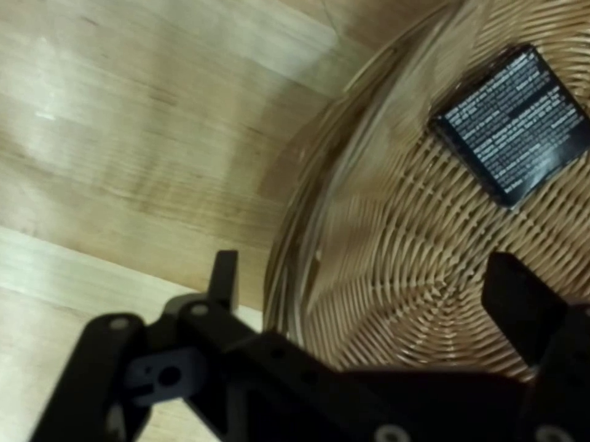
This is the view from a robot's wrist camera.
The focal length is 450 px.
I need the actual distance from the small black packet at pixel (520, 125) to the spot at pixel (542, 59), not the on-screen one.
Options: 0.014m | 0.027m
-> 0.027m
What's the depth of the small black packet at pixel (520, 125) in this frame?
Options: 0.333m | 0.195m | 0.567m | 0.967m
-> 0.195m
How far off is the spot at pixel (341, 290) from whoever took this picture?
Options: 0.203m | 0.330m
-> 0.203m
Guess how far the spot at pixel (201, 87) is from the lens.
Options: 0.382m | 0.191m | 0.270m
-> 0.191m
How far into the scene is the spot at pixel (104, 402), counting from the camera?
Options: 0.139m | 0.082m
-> 0.082m
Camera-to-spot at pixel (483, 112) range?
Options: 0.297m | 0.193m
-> 0.193m
